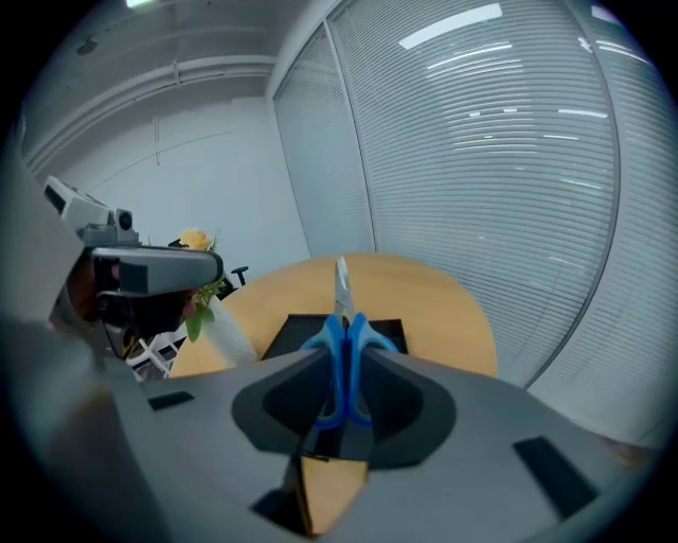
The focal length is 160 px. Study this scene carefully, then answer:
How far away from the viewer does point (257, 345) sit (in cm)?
36.2

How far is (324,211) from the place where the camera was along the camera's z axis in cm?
131.0

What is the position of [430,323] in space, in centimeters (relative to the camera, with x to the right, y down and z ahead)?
(21.1, 12.9, 34.0)

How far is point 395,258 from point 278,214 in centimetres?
146.7

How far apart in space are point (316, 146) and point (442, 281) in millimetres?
1235

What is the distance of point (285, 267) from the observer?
887 millimetres

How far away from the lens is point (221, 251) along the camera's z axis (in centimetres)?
150.9

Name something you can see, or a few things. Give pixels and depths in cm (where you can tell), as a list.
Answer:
- scissors (344, 351)
- container (291, 334): 31.1 cm

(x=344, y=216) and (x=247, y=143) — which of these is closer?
(x=344, y=216)

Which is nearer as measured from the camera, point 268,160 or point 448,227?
point 448,227

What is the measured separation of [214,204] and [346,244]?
1456 millimetres

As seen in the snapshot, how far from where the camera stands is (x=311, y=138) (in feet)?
3.358

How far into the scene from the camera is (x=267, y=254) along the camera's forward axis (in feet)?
5.719

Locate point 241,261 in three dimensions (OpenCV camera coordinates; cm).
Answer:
(-113.7, -9.4, 163.3)

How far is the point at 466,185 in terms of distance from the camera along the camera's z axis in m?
0.468

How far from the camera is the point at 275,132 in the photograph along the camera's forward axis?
136.6 centimetres

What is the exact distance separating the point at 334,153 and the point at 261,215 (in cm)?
108.2

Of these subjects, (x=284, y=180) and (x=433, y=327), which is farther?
(x=284, y=180)
